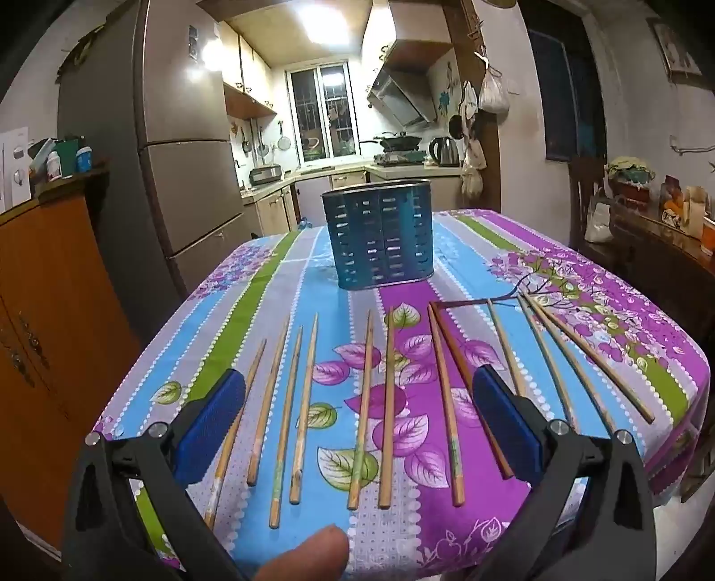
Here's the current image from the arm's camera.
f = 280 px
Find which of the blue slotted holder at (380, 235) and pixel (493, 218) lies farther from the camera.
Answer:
Pixel (493, 218).
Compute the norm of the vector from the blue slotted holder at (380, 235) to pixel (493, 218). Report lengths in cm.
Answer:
46.6 centimetres.
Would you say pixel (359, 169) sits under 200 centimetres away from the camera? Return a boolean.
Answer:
False
